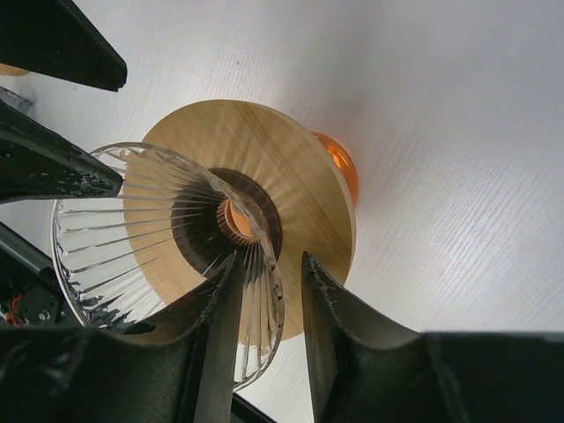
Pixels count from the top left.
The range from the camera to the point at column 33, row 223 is 42.8cm.
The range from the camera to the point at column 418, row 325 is 28.7cm.
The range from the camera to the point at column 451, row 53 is 22.8cm.
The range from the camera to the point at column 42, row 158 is 9.4cm.
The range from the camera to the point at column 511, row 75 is 22.0cm.
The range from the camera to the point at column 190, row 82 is 30.1cm.
